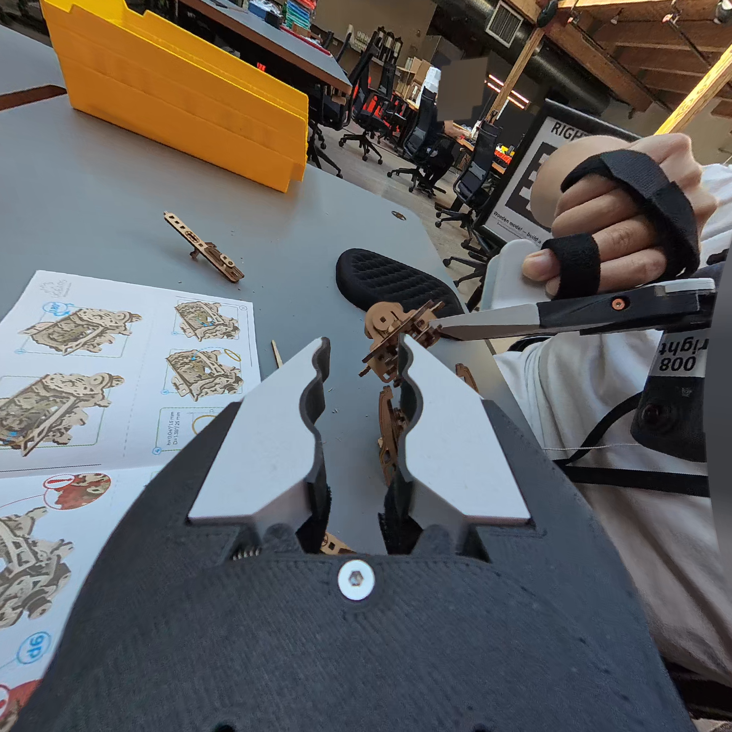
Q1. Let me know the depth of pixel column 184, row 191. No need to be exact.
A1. 36 cm.

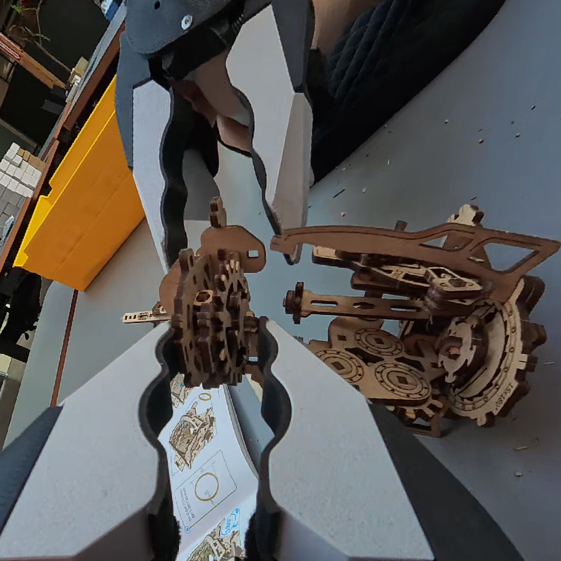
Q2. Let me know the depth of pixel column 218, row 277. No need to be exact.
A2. 13 cm.

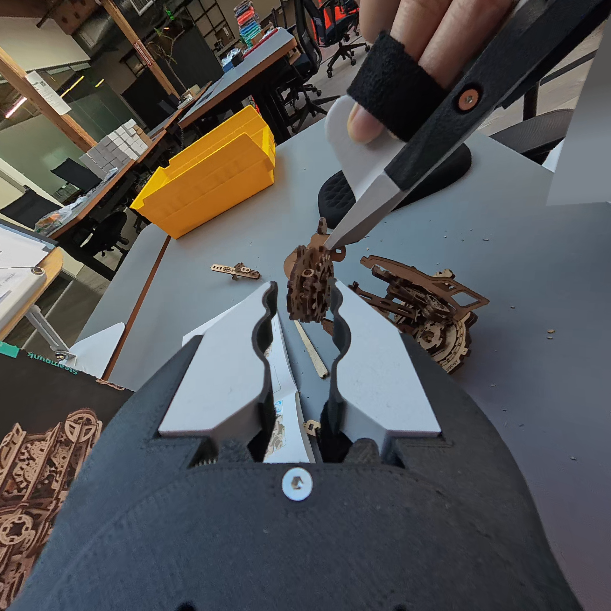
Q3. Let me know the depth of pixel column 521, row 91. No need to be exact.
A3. 10 cm.

